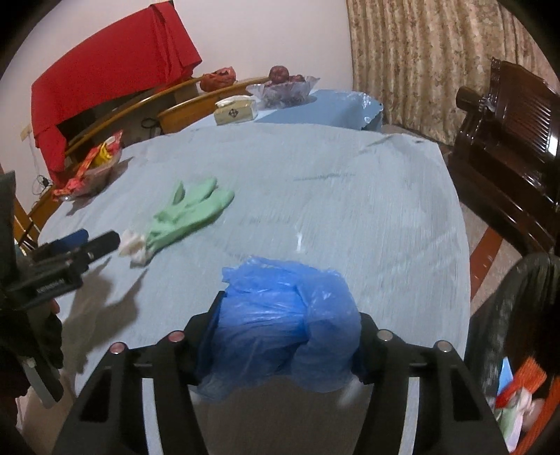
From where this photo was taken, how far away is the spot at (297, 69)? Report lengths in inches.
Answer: Close to 60.3 in.
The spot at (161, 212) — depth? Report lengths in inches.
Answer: Roughly 9.4 in.
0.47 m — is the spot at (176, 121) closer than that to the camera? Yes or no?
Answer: No
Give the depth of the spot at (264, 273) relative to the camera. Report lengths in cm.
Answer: About 11.2 cm from the camera.
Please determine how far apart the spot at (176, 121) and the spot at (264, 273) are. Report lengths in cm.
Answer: It comes to 131.6 cm.
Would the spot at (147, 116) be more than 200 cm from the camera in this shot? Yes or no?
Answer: No
